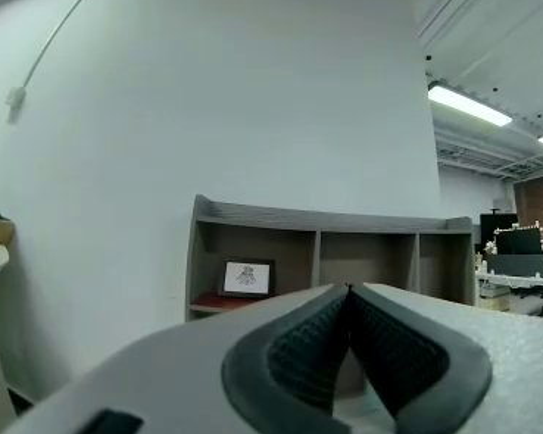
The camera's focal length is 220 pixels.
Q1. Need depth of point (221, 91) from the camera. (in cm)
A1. 72.1 cm

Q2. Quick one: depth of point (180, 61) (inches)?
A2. 28.7 in

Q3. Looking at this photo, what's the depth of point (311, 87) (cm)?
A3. 73.2 cm

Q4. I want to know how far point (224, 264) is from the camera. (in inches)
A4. 26.0 in

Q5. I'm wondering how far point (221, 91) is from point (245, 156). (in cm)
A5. 25.9 cm

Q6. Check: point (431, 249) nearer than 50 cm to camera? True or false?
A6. False

